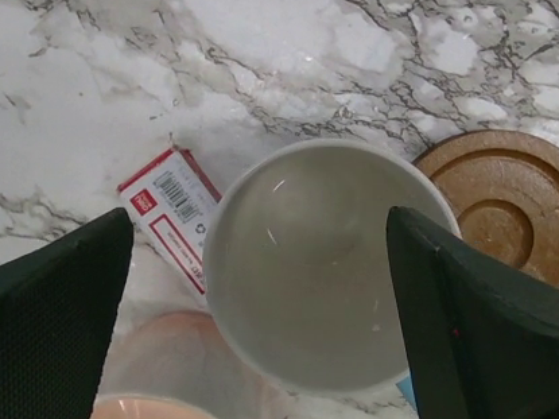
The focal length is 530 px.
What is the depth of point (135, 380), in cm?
19.4
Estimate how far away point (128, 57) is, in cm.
26.3
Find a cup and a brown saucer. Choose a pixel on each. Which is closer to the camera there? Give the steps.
Cup: at (287, 328), depth ~ 19.0 cm
Brown saucer: at (527, 206), depth ~ 25.7 cm
Depths: 19.0 < 25.7
Answer: cup
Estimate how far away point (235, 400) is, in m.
0.20
